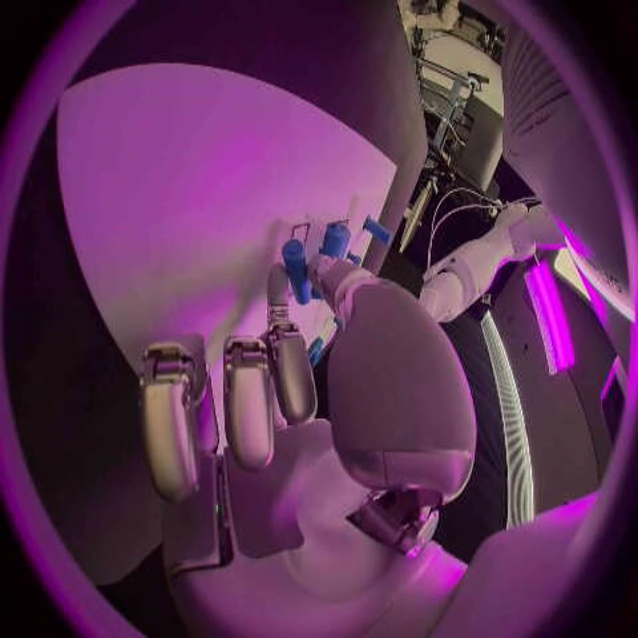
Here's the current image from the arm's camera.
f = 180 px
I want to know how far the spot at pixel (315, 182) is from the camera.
Around 5.0 in.

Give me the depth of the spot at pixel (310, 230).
I'd say 5.2 in.

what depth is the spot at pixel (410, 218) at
The camera is 55.7 in from the spot at pixel (410, 218).

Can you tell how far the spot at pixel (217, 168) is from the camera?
Looks like 2.6 in.

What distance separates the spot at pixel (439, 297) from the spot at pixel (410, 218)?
Roughly 56.9 in in a straight line.

